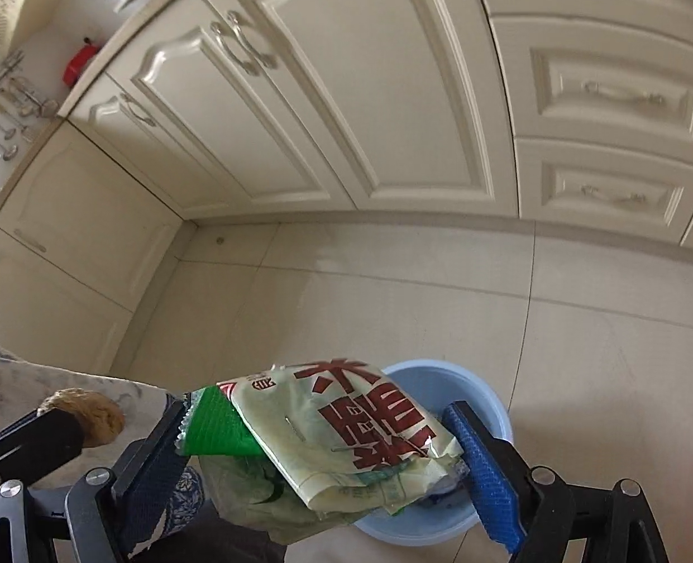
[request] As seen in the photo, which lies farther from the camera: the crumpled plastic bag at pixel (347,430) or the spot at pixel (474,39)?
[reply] The spot at pixel (474,39)
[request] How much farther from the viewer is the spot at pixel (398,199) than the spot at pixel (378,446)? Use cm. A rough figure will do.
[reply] Around 70 cm
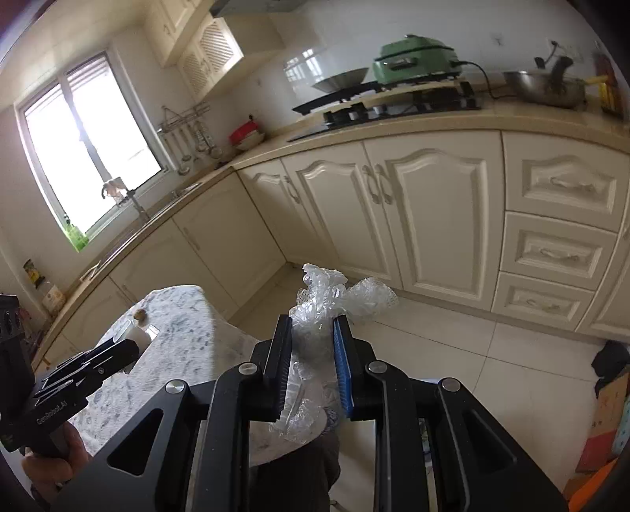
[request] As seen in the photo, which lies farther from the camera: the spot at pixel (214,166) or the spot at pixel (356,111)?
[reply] The spot at pixel (214,166)
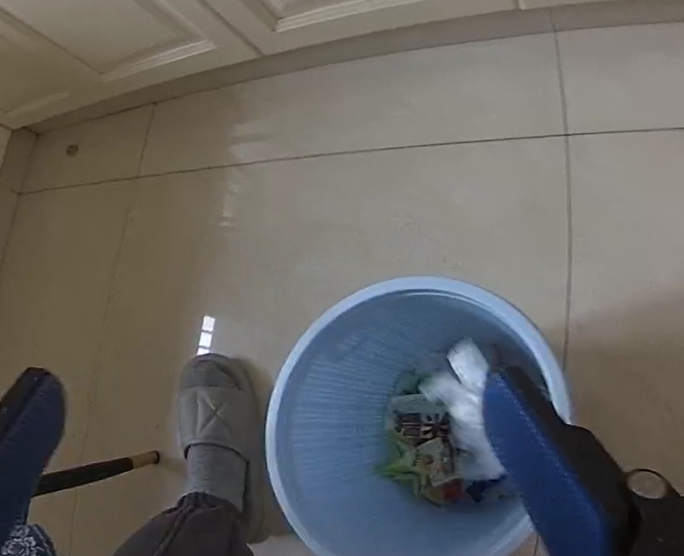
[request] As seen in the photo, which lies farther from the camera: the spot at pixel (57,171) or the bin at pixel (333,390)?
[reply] The spot at pixel (57,171)
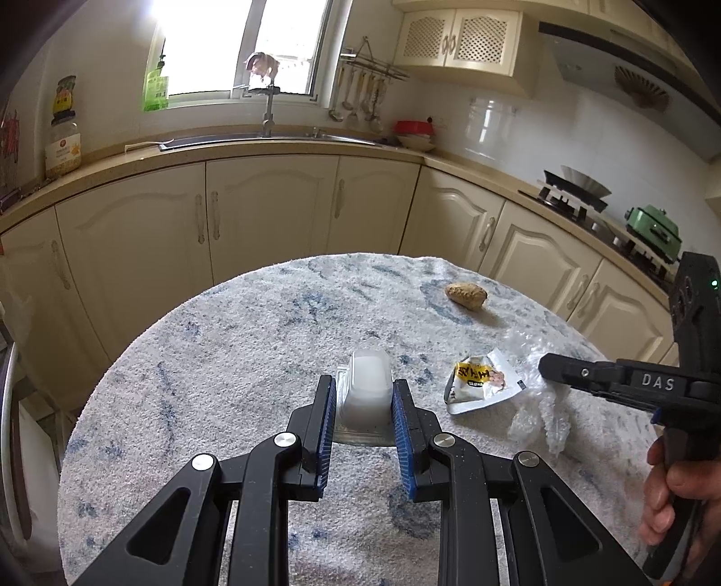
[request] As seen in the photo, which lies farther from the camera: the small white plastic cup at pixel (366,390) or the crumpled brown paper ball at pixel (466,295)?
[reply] The crumpled brown paper ball
